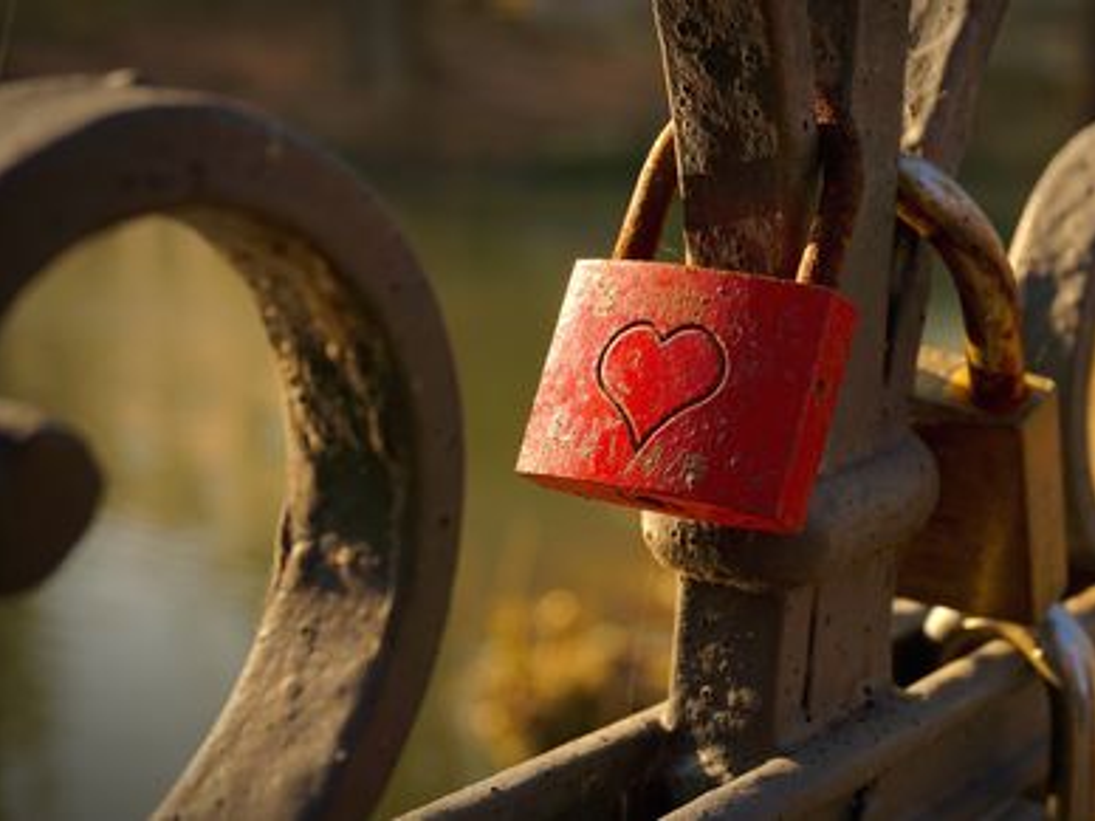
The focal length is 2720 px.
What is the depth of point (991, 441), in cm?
45.2
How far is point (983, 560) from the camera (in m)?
0.463
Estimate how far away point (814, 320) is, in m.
0.376
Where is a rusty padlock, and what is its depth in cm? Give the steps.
Pixel: (983, 430)
Opposite edges: (932, 165), (1006, 616)
Apparent size = sqrt((1006 - 932)^2 + (616 - 165)^2) = 457 px
Real size: about 7.7 cm
Distance from the camera = focal length * real size / apparent size = 2720 * 7.7 / 457 = 45.8 cm
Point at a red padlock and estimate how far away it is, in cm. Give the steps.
Pixel: (698, 371)
Opposite edges: (591, 495), (856, 173)
Apparent size = sqrt((856 - 591)^2 + (495 - 173)^2) = 417 px
Real size: about 5.8 cm
Distance from the camera = focal length * real size / apparent size = 2720 * 5.8 / 417 = 37.8 cm
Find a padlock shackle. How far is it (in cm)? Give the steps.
Pixel: (969, 277)
Opposite edges: (924, 159), (1020, 402)
Apparent size = sqrt((1020 - 924)^2 + (402 - 159)^2) = 261 px
Real size: about 4.1 cm
Distance from the camera = focal length * real size / apparent size = 2720 * 4.1 / 261 = 42.7 cm
